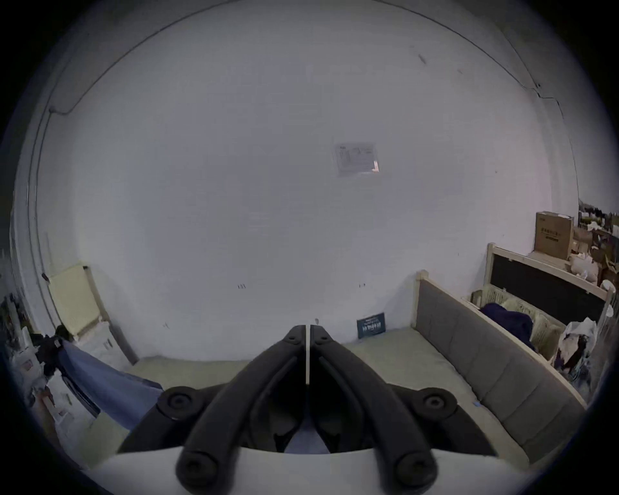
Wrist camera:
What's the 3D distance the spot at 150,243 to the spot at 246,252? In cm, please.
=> 59.8
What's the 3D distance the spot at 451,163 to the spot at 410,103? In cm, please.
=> 43.4
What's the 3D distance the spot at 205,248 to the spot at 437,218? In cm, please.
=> 127.0
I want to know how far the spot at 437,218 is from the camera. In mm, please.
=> 891
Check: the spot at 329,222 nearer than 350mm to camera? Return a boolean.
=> False
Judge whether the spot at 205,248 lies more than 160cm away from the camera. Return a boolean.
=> False
